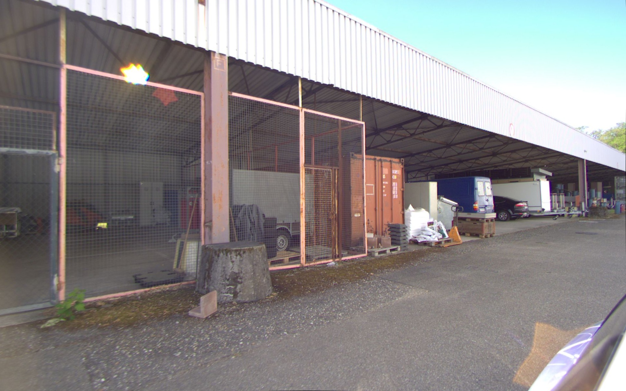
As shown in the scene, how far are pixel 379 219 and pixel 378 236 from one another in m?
1.06

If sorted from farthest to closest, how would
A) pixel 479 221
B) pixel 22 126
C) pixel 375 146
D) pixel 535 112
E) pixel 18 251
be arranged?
1. pixel 375 146
2. pixel 535 112
3. pixel 22 126
4. pixel 479 221
5. pixel 18 251

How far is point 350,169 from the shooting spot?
8.66 m

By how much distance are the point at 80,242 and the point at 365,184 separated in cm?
945

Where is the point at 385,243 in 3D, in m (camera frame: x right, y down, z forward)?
(2.01, 1.30, 8.46)

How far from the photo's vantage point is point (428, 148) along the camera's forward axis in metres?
23.7

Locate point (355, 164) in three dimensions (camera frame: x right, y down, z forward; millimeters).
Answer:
(1190, -668, 8330)

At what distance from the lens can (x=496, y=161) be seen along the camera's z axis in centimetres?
3270

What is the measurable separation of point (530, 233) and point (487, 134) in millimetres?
9457

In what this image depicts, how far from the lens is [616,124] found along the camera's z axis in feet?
242

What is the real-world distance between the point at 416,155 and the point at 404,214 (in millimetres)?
17602

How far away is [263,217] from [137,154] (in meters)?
14.1

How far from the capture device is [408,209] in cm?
1031

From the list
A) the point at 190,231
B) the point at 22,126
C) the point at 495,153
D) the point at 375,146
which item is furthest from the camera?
the point at 495,153

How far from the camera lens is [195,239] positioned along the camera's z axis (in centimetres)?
575

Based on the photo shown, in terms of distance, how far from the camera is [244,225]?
20.8 ft

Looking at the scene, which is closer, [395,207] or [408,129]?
[395,207]

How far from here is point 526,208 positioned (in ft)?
60.0

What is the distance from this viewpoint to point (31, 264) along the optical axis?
7148mm

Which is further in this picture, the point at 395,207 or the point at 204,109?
the point at 395,207

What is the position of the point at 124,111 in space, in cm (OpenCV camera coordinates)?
(-699, -292, 1225)

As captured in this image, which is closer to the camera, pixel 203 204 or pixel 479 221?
pixel 203 204

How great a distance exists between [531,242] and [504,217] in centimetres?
990
